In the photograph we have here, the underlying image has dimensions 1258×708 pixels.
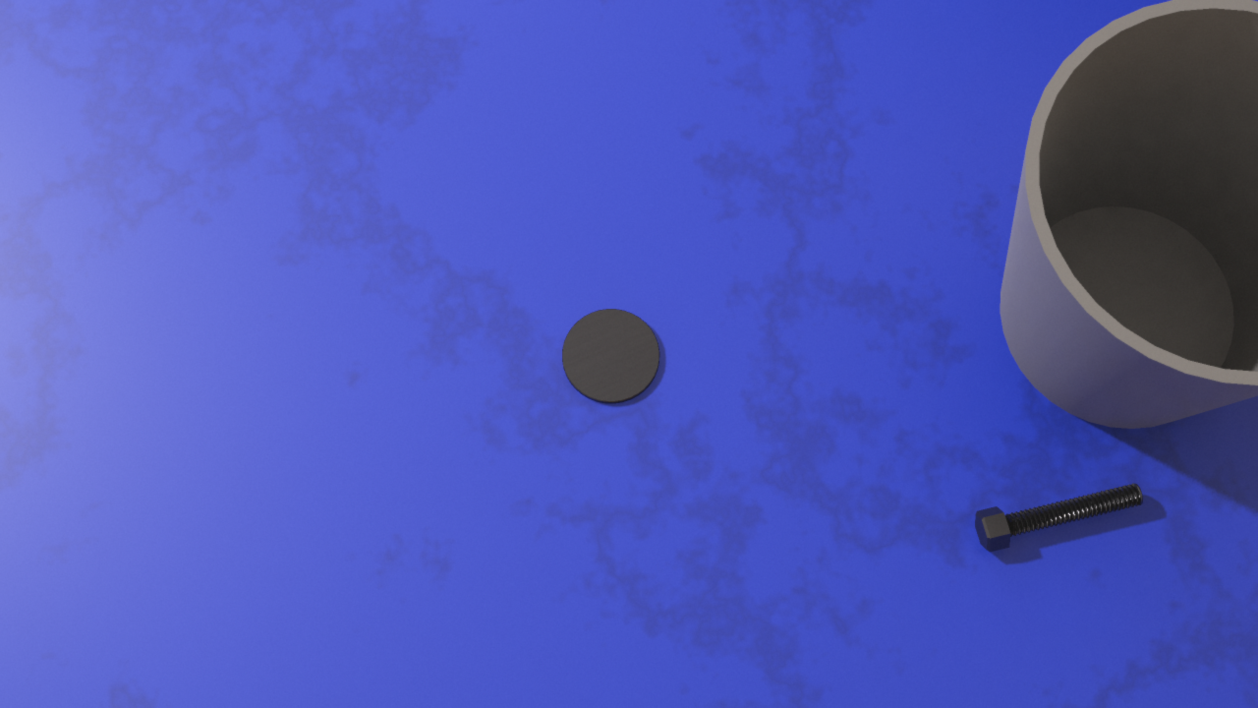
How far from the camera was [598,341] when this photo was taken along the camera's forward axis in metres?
0.429

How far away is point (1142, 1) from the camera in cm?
46.3

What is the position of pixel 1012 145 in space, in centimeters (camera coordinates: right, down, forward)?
(10.5, -5.7, 44.9)

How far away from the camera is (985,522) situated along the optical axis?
0.407 m

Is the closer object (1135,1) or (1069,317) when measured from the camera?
(1069,317)

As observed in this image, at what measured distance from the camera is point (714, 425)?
0.424 m

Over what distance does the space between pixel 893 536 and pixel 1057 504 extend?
0.042 m

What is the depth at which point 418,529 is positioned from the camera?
1.363 feet

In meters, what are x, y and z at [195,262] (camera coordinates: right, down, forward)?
(-0.116, -0.025, 0.437)

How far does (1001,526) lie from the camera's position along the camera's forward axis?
40.7 cm

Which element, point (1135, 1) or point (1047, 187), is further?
point (1135, 1)

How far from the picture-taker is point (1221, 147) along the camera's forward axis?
407mm

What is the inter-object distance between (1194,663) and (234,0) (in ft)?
1.023

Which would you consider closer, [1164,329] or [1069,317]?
[1069,317]

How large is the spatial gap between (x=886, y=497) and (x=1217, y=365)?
94 mm

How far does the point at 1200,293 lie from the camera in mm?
432

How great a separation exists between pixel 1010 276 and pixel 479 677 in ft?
0.536
